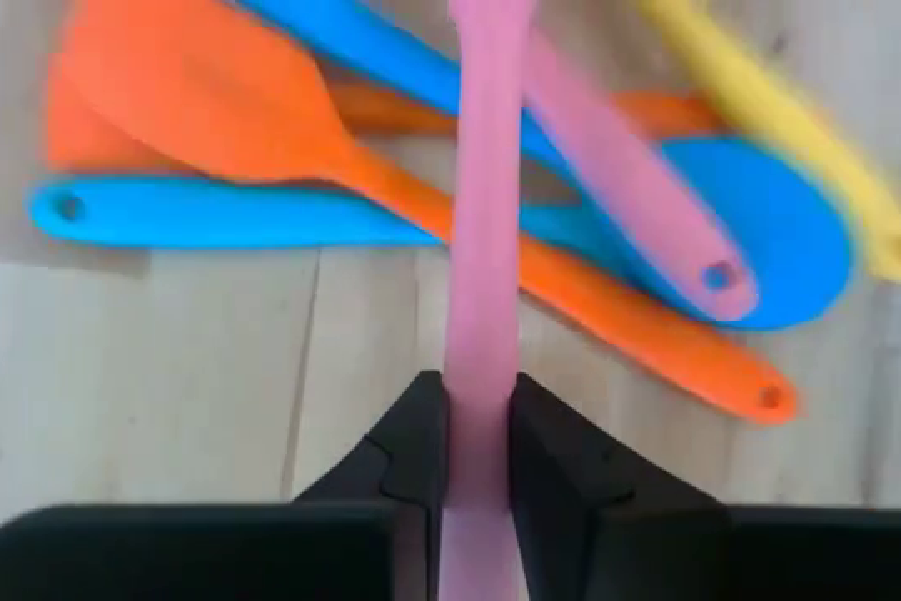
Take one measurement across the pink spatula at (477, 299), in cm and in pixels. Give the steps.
Actual size ~ 1.2 cm
Edge pixels: (449, 299), (516, 301)
Size in the image = sqrt((516 - 449)**2 + (301 - 299)**2) = 67 px
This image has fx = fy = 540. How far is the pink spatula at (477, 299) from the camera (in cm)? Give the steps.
Depth = focal length * actual size / size in the image = 540 * 1.2 / 67 = 9.7 cm
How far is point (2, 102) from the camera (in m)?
0.14
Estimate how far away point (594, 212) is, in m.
0.14
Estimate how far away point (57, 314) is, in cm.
13.9
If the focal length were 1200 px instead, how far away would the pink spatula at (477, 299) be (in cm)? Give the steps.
Depth = focal length * actual size / size in the image = 1200 * 1.2 / 67 = 21.5 cm
